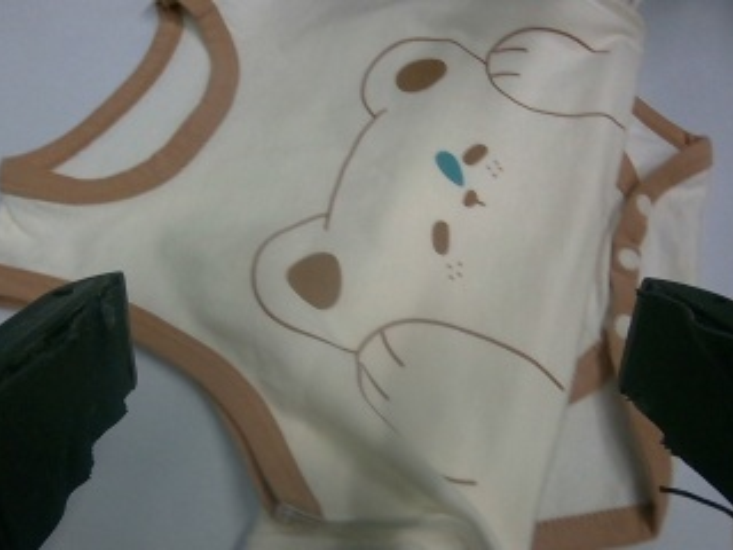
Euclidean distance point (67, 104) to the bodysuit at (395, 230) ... 6.0 inches
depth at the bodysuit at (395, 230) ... 7.8 inches
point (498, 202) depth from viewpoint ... 8.2 inches
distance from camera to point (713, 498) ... 6.8 inches
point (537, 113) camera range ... 9.0 inches
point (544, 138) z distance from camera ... 8.8 inches
